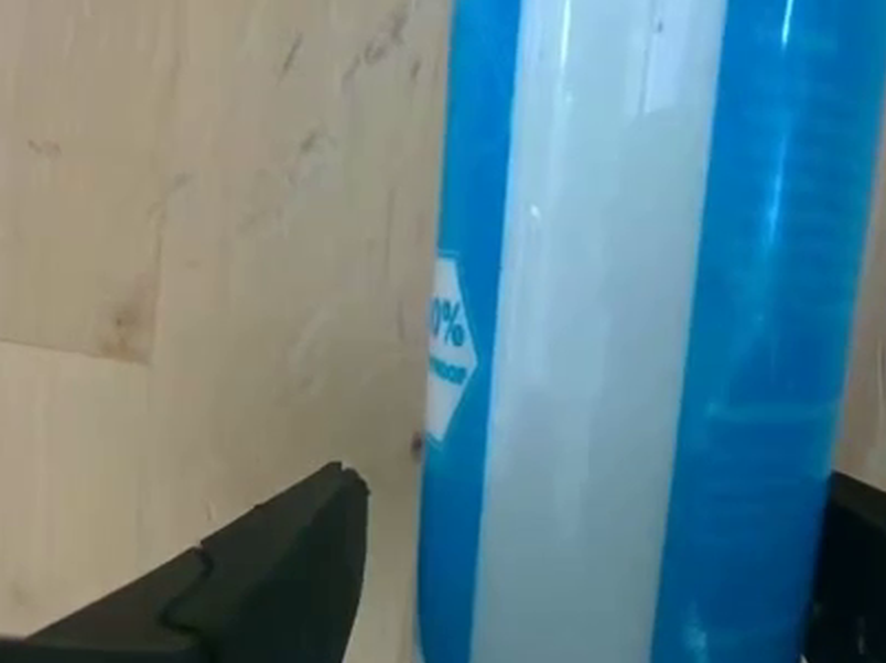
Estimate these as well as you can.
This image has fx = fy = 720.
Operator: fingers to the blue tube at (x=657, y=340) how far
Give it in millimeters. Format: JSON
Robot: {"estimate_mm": 45}
